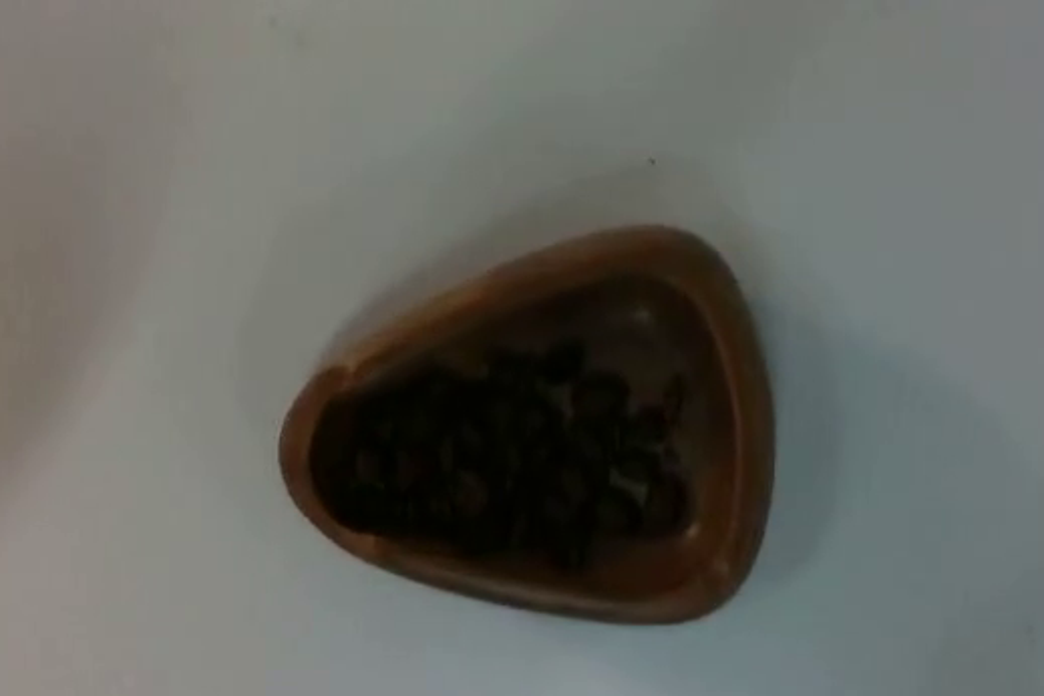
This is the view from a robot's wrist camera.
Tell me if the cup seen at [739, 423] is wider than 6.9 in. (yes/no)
no
